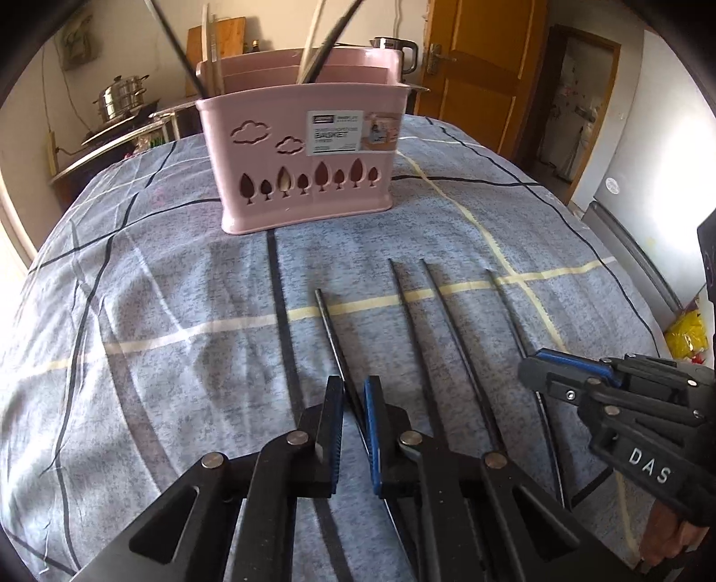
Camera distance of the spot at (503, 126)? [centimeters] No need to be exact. Roughly 123 centimeters from the viewpoint.
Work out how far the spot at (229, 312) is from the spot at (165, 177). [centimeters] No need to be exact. Looks like 26 centimeters.
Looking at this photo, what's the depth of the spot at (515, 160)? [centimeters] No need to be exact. I'd estimate 224 centimeters.
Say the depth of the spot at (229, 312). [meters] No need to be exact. Maybe 0.15 meters.
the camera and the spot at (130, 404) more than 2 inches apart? Yes
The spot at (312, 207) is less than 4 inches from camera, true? No
